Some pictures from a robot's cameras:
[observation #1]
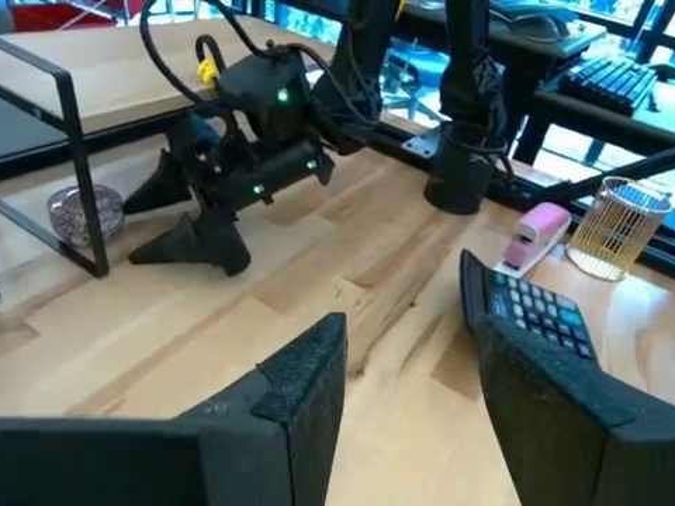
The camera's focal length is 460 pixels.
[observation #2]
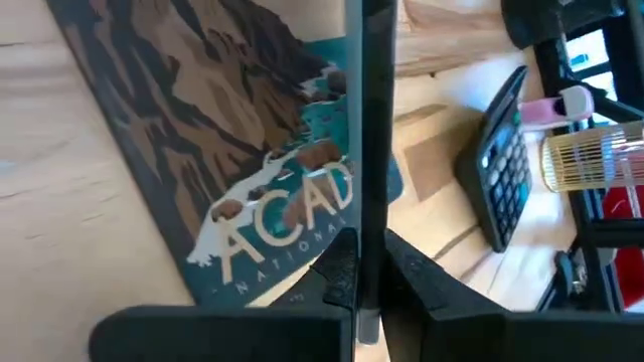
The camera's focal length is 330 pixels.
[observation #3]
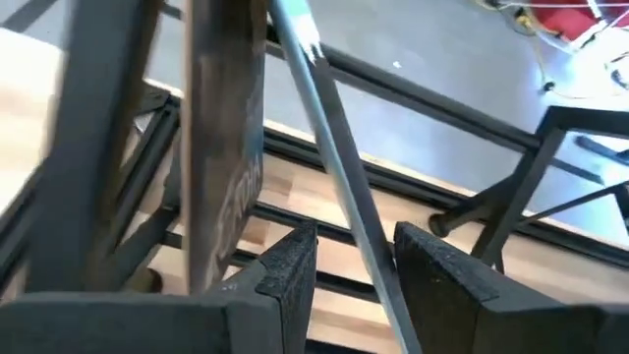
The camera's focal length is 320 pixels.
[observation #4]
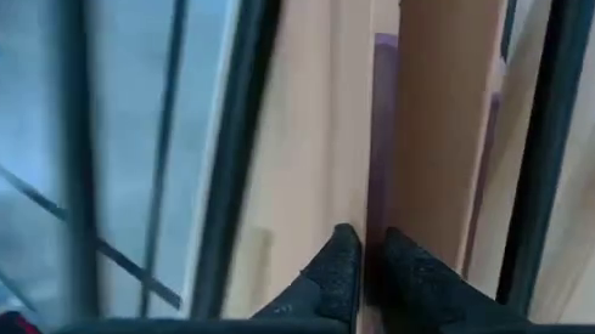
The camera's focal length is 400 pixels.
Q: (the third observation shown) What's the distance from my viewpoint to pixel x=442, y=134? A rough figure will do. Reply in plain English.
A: I'd say 181 centimeters.
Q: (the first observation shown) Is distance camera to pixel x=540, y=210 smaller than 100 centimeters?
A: Yep.
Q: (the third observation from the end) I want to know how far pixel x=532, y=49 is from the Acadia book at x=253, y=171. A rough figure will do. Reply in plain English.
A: Estimated: 51 centimeters.
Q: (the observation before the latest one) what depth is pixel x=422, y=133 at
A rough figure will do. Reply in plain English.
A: I'd estimate 175 centimeters.
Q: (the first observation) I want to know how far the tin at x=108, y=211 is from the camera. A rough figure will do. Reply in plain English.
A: The tin at x=108, y=211 sits about 46 centimeters away.
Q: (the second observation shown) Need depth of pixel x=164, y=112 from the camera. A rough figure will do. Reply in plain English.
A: Roughly 14 centimeters.
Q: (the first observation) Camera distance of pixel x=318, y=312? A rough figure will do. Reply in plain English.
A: About 44 centimeters.
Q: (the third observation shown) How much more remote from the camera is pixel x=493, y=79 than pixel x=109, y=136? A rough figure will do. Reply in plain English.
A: The gap is 214 centimeters.
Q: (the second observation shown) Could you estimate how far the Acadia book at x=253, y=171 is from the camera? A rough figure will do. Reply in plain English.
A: 16 centimeters, roughly.
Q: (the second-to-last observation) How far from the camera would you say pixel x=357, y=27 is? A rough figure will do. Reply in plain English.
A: About 196 centimeters from the camera.
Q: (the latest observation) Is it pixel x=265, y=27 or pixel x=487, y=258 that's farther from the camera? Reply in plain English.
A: Pixel x=265, y=27 is farther.
